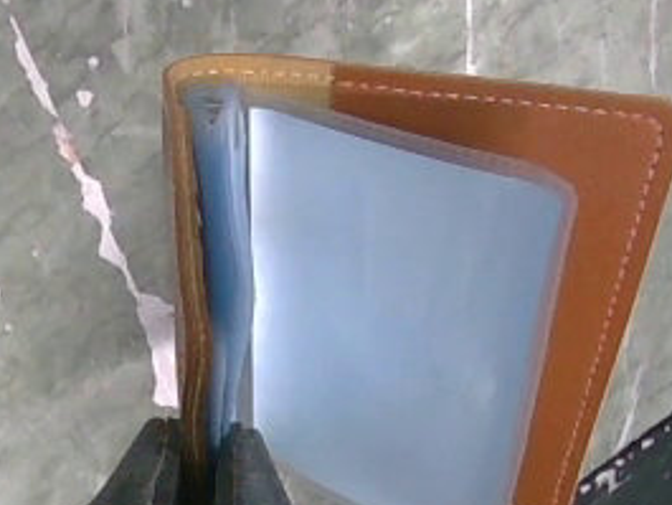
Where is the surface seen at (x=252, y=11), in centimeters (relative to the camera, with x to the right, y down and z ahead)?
(-2.2, -6.2, 26.3)

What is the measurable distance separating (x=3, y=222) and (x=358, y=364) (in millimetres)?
110

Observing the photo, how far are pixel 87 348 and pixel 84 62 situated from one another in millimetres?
72

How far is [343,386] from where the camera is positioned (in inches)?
6.84

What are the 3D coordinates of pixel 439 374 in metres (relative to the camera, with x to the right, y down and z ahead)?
(0.018, 0.021, 0.171)

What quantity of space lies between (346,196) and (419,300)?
0.022 metres

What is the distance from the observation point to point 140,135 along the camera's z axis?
0.827 ft

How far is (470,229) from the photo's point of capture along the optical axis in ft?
0.526

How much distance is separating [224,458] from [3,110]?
0.141m

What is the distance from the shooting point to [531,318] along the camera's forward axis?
0.165 m

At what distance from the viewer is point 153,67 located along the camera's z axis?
0.251 m

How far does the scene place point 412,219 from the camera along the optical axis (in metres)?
0.160

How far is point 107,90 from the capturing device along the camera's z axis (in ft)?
0.806

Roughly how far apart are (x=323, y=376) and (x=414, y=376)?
1.6 cm

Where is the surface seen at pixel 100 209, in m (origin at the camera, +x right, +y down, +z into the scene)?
(-0.060, -0.011, 0.249)

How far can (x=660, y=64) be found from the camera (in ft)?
1.129

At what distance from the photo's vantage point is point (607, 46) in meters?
0.331

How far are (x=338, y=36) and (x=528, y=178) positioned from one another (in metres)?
0.131
